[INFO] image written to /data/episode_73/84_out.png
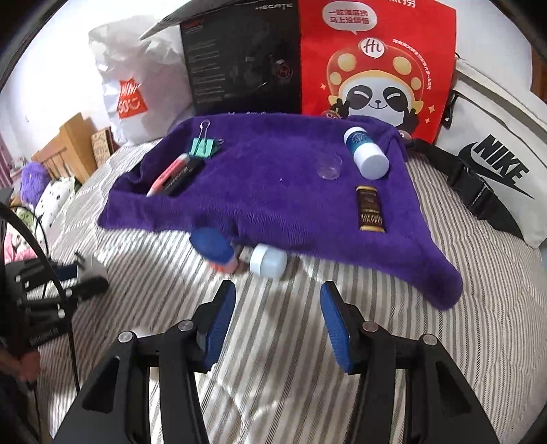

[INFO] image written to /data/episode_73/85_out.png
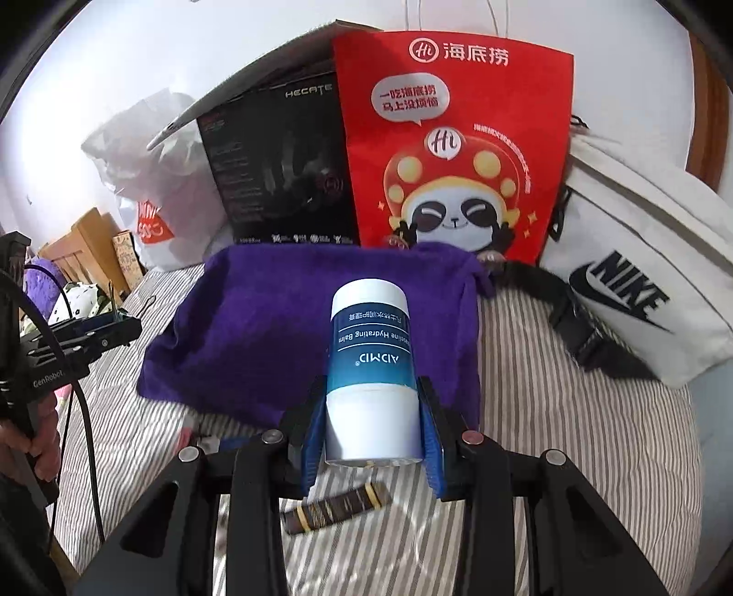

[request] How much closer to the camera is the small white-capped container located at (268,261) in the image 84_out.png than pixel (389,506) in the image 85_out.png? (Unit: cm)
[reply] 2.6
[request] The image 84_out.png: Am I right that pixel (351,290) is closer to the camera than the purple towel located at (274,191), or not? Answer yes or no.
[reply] Yes
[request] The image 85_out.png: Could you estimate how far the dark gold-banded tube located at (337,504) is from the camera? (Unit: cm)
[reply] 16.9
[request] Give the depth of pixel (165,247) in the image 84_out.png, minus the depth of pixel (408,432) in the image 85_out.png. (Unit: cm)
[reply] 9.7
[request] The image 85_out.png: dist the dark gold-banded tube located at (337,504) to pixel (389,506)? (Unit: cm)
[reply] 3.8
